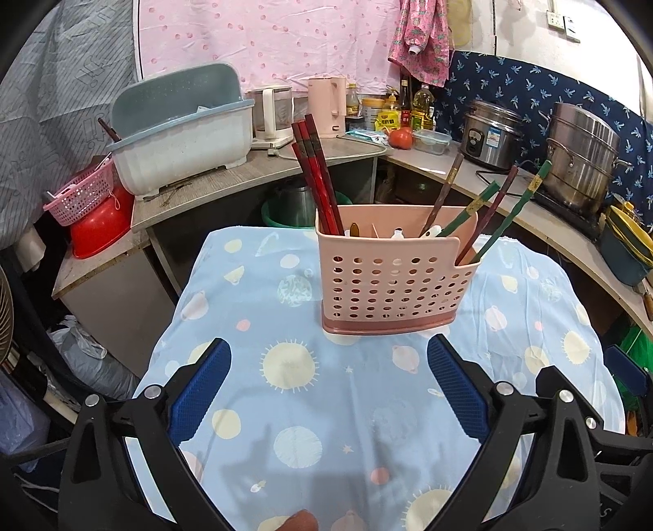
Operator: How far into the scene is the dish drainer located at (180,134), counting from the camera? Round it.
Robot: 46 cm
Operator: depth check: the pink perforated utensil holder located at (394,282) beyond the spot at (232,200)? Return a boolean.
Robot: False
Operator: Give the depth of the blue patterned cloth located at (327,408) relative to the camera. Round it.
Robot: 23 cm
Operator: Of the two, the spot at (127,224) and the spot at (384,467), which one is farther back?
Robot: The spot at (127,224)
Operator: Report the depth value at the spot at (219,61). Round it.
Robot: 49 cm
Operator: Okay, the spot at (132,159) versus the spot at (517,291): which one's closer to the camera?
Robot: The spot at (517,291)
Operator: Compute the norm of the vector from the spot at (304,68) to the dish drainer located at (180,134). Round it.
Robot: 61 cm
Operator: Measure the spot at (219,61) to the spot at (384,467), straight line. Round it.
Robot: 91 cm
